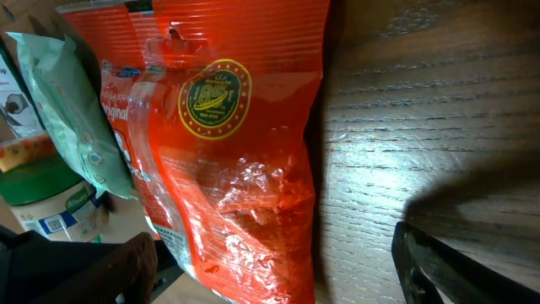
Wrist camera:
depth of the surface at (340,24) (inches): 3.2
measured depth of the surface at (21,266) (inches): 5.5
farther from viewpoint the surface at (506,17) vs the surface at (521,276): surface at (521,276)
estimated 3D distance, the surface at (21,266) to the surface at (340,24) (inches): 7.3
depth at the surface at (494,80) (inches): 2.7
range to the surface at (332,137) (inches): 4.0
